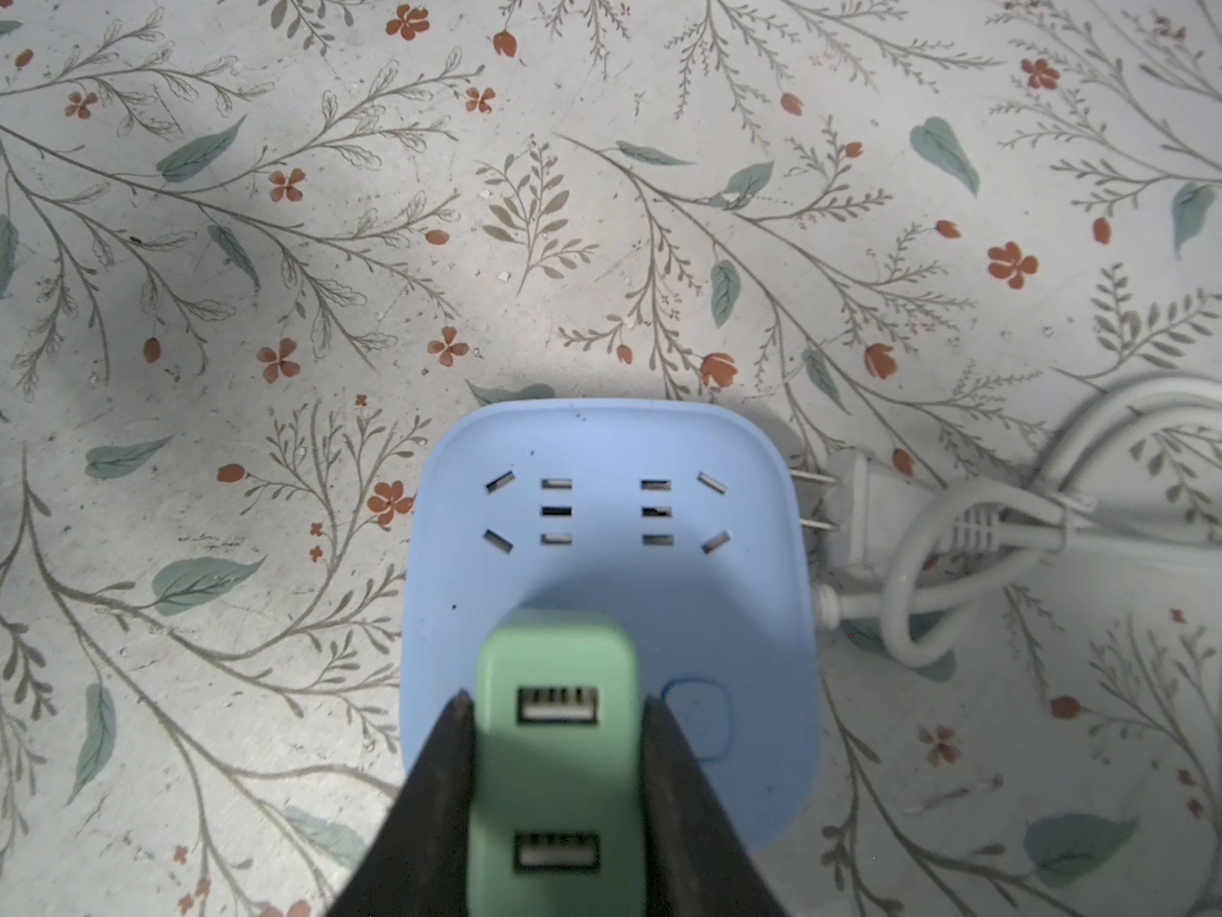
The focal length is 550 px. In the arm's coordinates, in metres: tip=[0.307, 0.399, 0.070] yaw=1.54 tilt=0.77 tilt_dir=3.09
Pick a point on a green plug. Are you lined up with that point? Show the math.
Green plug: pixel (556, 785)
Going straight down, the gripper lands at: (552, 729)
Error right in the picture ≈ 0.000 m
Error up in the picture ≈ -0.004 m
Picture right, in the arm's axes = (cos(yaw), sin(yaw)) = (cos(1.54), sin(1.54)) = (0.031, 1.000)
Picture up, in the arm's axes = (-sin(yaw), cos(yaw)) = (-1.000, 0.031)
Move = error right * picture right + error up * picture up = 0.000 * (0.031, 1.000) + (-0.004) * (-1.000, 0.031) = (0.004, 0.000) m
Goal = tip + move = (0.307, 0.399) + (0.004, 0.000) = (0.311, 0.399) m
Length of the move = sqrt(0.004^2 + 0.000^2) = 0.004 m
Lined up (within 0.02 m)? 0.004 < 0.02, so yes
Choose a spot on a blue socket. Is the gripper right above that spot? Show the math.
Blue socket: pixel (611, 448)
Going straight down, the gripper lands at: (552, 729)
Error right in the picture ≈ 0.015 m
Error up in the picture ≈ 0.054 m
Picture right, in the arm's axes = (cos(yaw), sin(yaw)) = (cos(1.54), sin(1.54)) = (0.031, 1.000)
Picture up, in the arm's axes = (-sin(yaw), cos(yaw)) = (-1.000, 0.031)
Move = error right * picture right + error up * picture up = 0.015 * (0.031, 1.000) + 0.054 * (-1.000, 0.031) = (-0.054, 0.017) m
Goal = tip + move = (0.307, 0.399) + (-0.054, 0.017) = (0.253, 0.416) m
Length of the move = sqrt((-0.054)^2 + 0.017^2) = 0.057 m
Lined up (within 0.02 m)? 0.057 >= 0.02, so no
